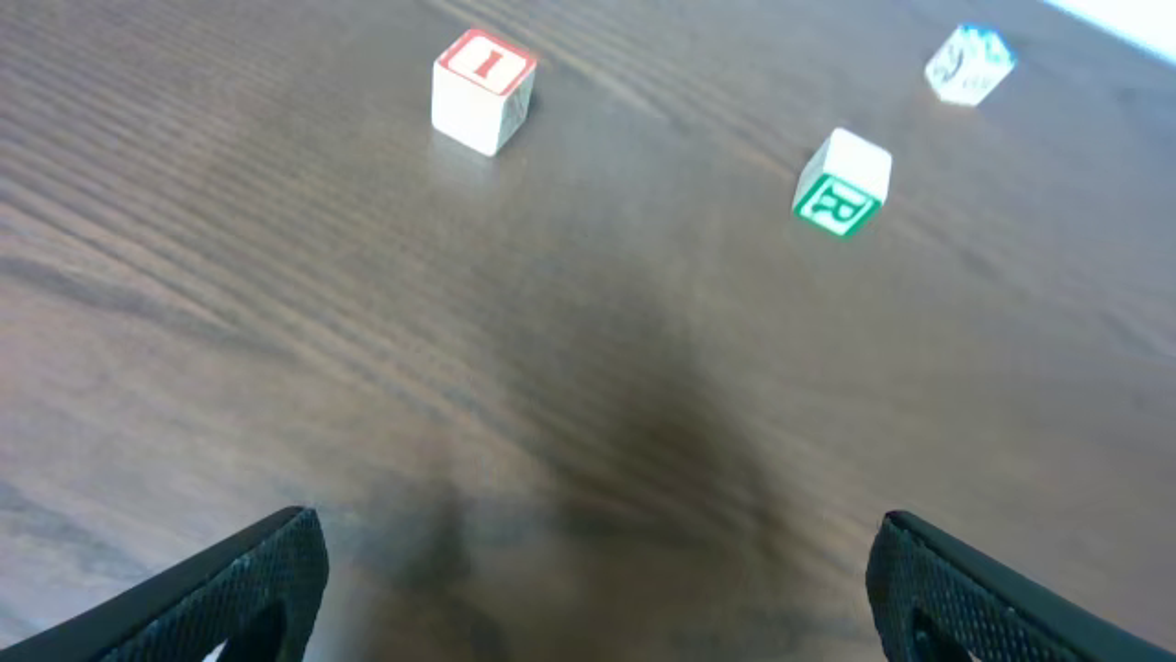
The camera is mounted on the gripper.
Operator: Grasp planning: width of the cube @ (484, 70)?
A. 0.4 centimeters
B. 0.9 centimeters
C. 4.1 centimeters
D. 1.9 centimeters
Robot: C
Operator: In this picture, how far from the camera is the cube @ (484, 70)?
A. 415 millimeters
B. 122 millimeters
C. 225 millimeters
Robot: C
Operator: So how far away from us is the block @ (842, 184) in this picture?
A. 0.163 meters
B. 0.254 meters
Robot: B
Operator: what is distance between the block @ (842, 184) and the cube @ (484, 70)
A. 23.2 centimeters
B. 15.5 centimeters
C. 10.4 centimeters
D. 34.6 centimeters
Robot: B
